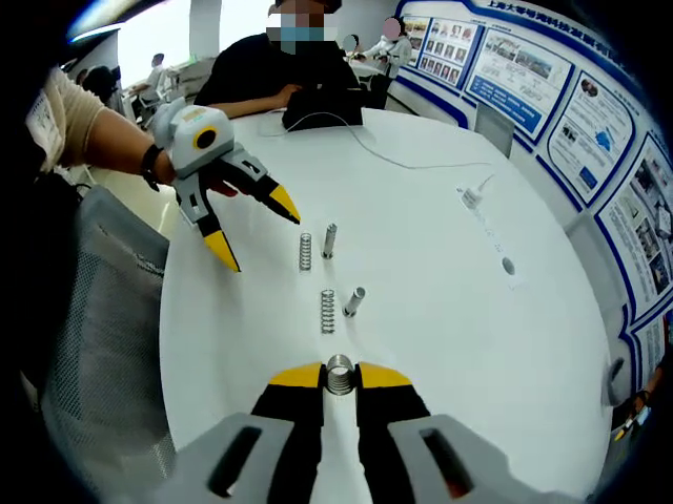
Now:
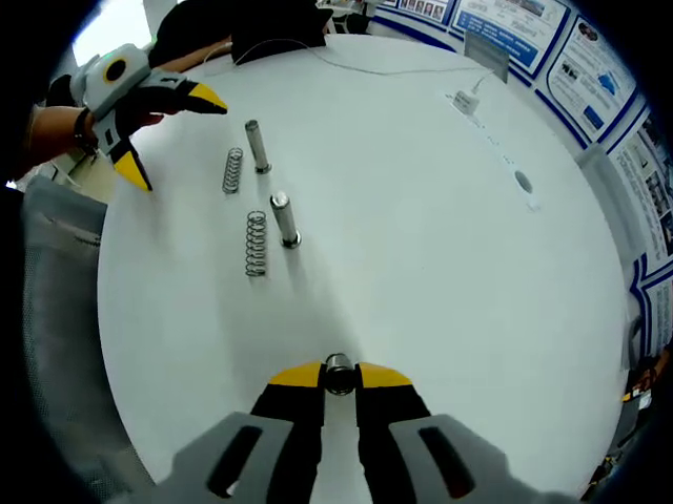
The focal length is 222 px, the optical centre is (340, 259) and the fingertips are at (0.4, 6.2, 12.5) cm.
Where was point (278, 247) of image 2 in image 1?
[341, 315]
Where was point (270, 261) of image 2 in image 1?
[335, 324]
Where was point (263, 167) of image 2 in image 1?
[328, 253]
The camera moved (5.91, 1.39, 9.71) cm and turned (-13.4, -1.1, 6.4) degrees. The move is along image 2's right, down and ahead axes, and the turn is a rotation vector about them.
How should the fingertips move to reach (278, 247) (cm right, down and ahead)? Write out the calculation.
Same point in image 1: (341, 315)
Lens distortion: small
Corrected for the turn = (341, 315) rotated by (13.4, 1.1, -6.4) degrees = (348, 261)
Parallax in x = 348 - 278 = 70 px
Pixels from centre = 348 - 340 = 8 px
Depth = (focal length * move right - pixels from centre * move ahead) / parallax = (222 * 5.91 - 8 * 9.71) / 70 = (1312.02 - 77.68) / 70 = 1234.34 / 70 = 17.6 cm
Right of the camera: about -5.1 cm
Down from the camera: about -1.0 cm
Offset = (right, down, depth) - fingertips = (-5.1, -1.0, 17.6) - (0.4, 6.2, 12.5) = (-5.5, -7.2, 5.1) cm
Between the fingers? no
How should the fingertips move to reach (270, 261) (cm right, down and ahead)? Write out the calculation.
Same point in image 1: (335, 324)
Lens distortion: small
Corrected for the turn = (335, 324) rotated by (13.4, 1.1, -6.4) degrees = (344, 270)
Parallax in x = 344 - 270 = 74 px
Pixels from centre = 344 - 340 = 4 px
Depth = (focal length * move right - pixels from centre * move ahead) / parallax = (222 * 5.91 - 4 * 9.71) / 74 = (1312.02 - 38.84) / 74 = 1273.18 / 74 = 17.2 cm
Right of the camera: about -5.6 cm
Down from the camera: about 0.2 cm
Offset = (right, down, depth) - fingertips = (-5.6, 0.2, 17.2) - (0.4, 6.2, 12.5) = (-6.0, -6.0, 4.7) cm
Between the fingers? no
